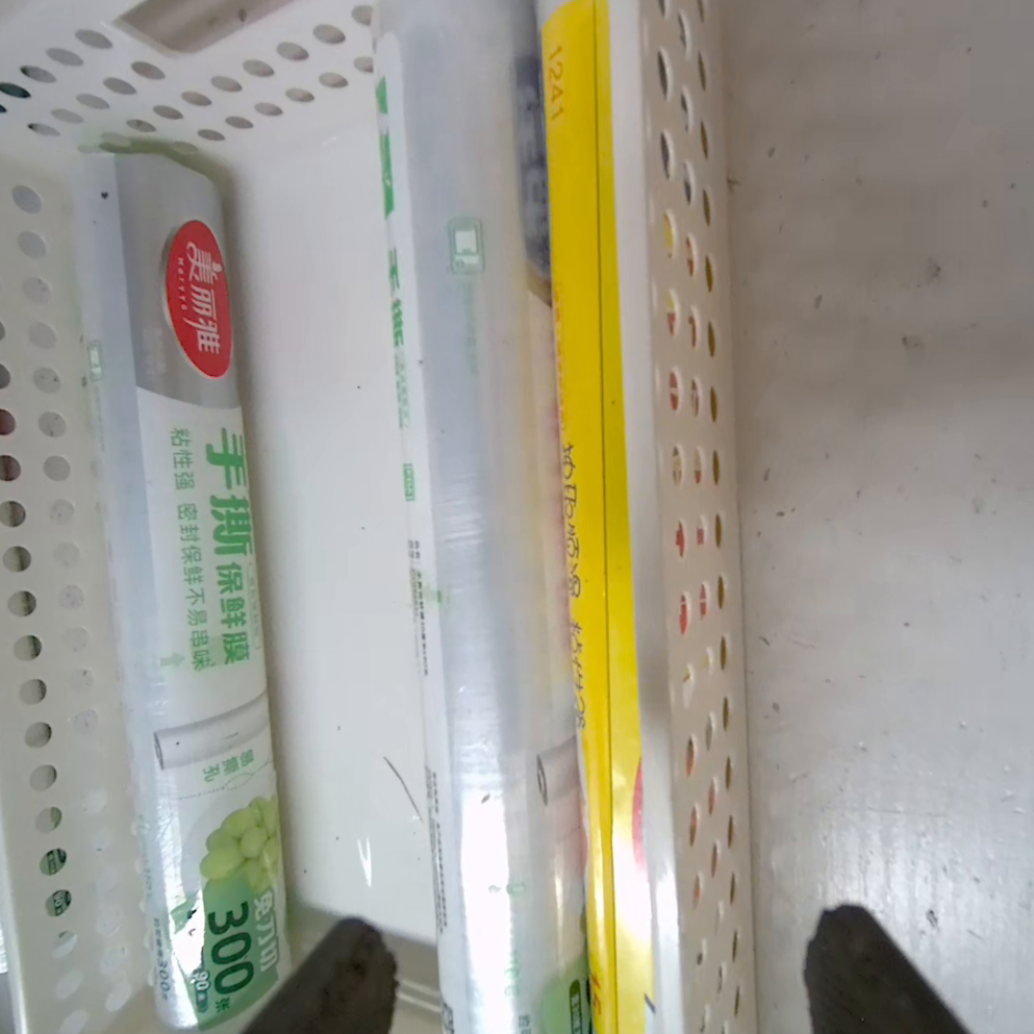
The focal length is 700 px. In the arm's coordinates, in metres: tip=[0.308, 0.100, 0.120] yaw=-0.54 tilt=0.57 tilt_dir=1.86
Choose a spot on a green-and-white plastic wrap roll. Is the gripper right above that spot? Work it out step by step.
Green-and-white plastic wrap roll: pixel (456, 17)
Spot straight below the gripper: (662, 853)
Error right in the image ~ -0.068 m
Error up in the image ~ 0.167 m
Image right, in the arm's axes = (cos(yaw), sin(yaw)) = (cos(-0.54), sin(-0.54)) = (0.858, -0.514)
Image up, in the arm's axes = (-sin(yaw), cos(yaw)) = (0.514, 0.858)
Move = error right * image right + error up * image up = -0.068 * (0.858, -0.514) + 0.167 * (0.514, 0.858) = (0.027, 0.178) m
Target = tip + move = (0.308, 0.100) + (0.027, 0.178) = (0.335, 0.278) m
Length of the move = sqrt(0.027**2 + 0.178**2) = 0.180 m
Lined up (within 0.02 m)? 0.180 >= 0.02, so no
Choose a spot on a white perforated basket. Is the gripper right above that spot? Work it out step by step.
White perforated basket: pixel (46, 77)
Spot straight below the gripper: (662, 853)
Error right in the image ~ -0.210 m
Error up in the image ~ 0.179 m
Image right, in the arm's axes = (cos(yaw), sin(yaw)) = (cos(-0.54), sin(-0.54)) = (0.858, -0.514)
Image up, in the arm's axes = (-sin(yaw), cos(yaw)) = (0.514, 0.858)
Move = error right * image right + error up * image up = -0.210 * (0.858, -0.514) + 0.179 * (0.514, 0.858) = (-0.088, 0.262) m
Target = tip + move = (0.308, 0.100) + (-0.088, 0.262) = (0.220, 0.362) m
Length of the move = sqrt((-0.088)**2 + 0.262**2) = 0.276 m
Lined up (within 0.02 m)? 0.276 >= 0.02, so no
